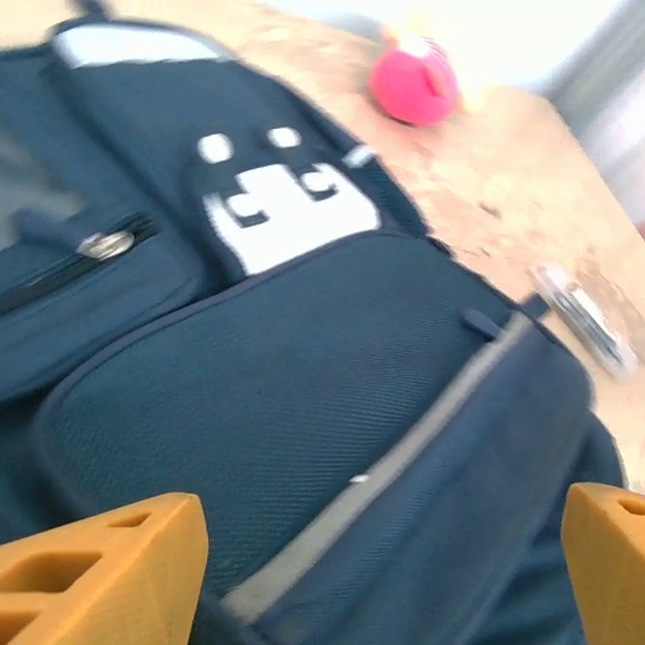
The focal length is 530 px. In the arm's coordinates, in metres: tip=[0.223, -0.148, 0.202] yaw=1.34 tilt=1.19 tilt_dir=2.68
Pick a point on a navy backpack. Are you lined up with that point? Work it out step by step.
Navy backpack: at (355, 368)
Where the gripper would land if it went straight down: (258, 593)
Offset right in the picture ≈ 0.034 m
Offset up in the picture ≈ 0.094 m
Picture right, in the arm's axes = (cos(yaw), sin(yaw)) = (cos(1.34), sin(1.34)) = (0.229, 0.973)
Picture up, in the arm's axes = (-sin(yaw), cos(yaw)) = (-0.973, 0.229)
Move = offset right · picture right + offset up · picture up = 0.034 · (0.229, 0.973) + 0.094 · (-0.973, 0.229) = (-0.084, 0.055) m
New position = tip + move = (0.223, -0.148) + (-0.084, 0.055) = (0.139, -0.093) m
Length of the move = √((-0.084)² + 0.055²) = 0.100 m
Lined up (within 0.02 m)? 0.100 ≥ 0.02, so no
